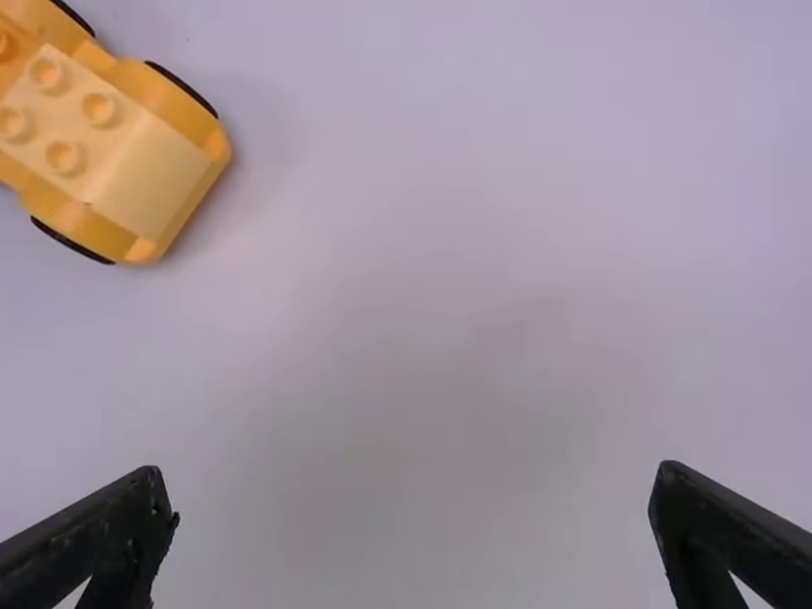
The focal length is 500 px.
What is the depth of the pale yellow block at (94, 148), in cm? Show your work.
True size ≈ 3.1 cm
Endpoints: (65, 191), (129, 98)
Size in the image = √((129 - 65)² + (191 - 98)²) = 113 px
Distance from the camera = focal length · true size / size in the image = 500 · 3.1 / 113 = 13.7 cm
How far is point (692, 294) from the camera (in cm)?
19.1
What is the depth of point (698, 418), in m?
0.191
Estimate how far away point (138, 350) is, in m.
0.170
